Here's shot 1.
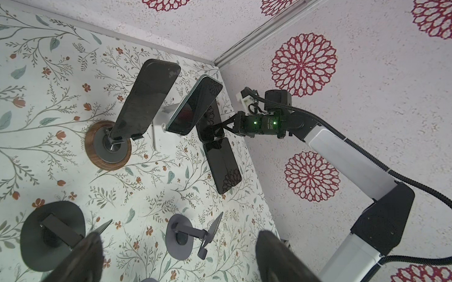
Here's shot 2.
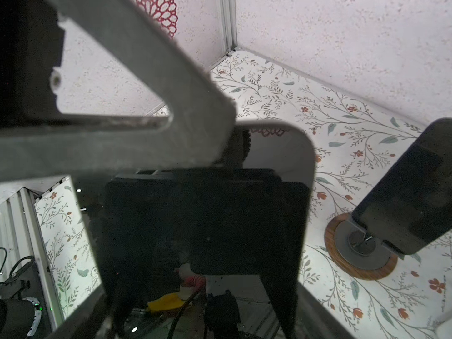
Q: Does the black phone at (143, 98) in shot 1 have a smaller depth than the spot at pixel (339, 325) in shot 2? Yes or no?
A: no
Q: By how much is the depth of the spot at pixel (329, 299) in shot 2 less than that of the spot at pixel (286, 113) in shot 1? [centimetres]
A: 29.1 cm
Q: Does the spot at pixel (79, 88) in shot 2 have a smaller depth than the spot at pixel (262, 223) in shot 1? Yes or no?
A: yes
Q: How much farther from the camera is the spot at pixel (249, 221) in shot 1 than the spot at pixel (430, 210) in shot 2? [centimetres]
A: 46.8 cm
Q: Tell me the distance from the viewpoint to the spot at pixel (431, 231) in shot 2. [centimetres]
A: 25.0 cm
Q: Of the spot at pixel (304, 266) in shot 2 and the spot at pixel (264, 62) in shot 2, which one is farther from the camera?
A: the spot at pixel (264, 62) in shot 2
